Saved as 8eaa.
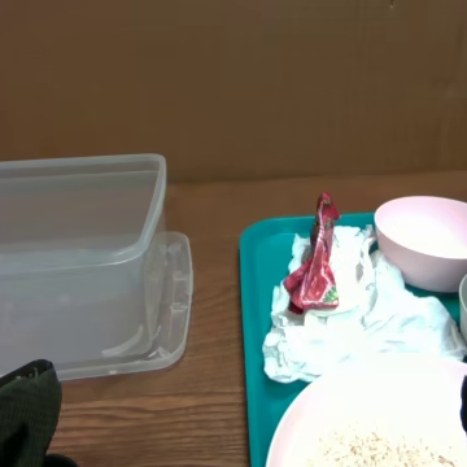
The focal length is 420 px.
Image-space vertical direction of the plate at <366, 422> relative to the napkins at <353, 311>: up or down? down
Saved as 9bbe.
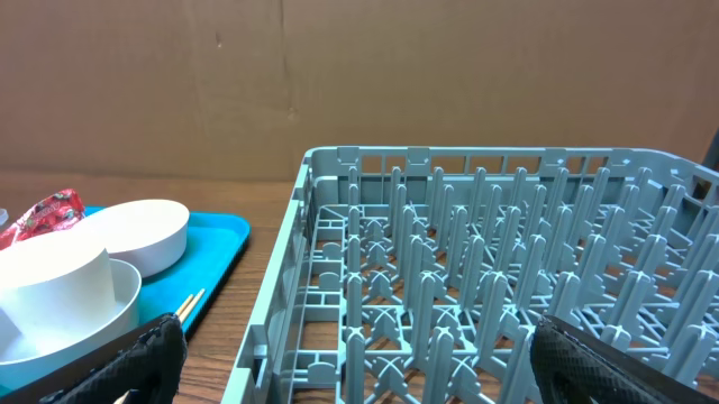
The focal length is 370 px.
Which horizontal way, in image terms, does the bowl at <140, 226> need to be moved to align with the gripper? right
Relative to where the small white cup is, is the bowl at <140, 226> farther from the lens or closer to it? farther
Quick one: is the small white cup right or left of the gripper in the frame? left
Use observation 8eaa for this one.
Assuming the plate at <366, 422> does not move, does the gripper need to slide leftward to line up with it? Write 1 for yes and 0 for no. 0
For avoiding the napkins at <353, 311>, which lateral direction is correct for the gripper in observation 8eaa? left
